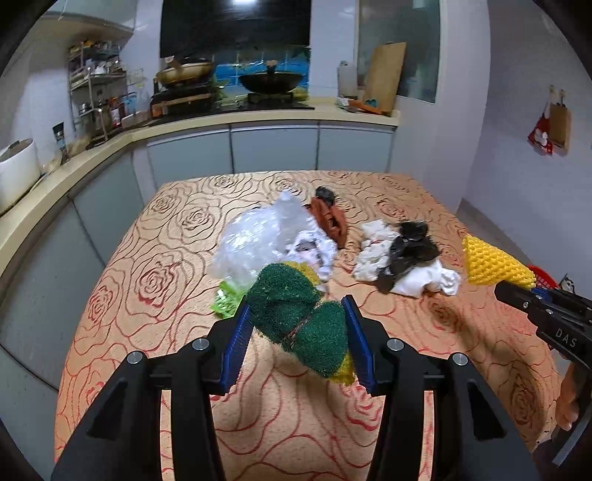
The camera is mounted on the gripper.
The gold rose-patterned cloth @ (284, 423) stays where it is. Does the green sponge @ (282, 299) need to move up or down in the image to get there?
down
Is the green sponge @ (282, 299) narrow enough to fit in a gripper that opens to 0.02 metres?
no
